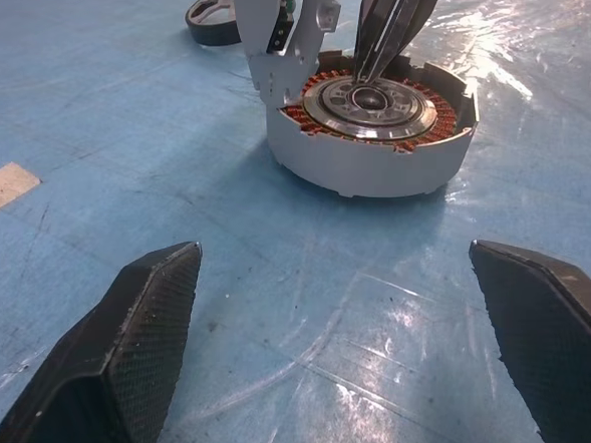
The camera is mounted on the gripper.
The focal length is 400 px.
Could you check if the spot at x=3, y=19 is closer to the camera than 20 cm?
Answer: No.
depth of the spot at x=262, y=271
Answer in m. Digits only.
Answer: 0.136
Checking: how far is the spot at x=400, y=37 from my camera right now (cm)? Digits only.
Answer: 17.1
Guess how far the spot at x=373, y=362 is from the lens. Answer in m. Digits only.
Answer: 0.114
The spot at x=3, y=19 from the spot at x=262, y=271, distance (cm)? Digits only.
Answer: 33.5
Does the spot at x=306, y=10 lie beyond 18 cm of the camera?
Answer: No.
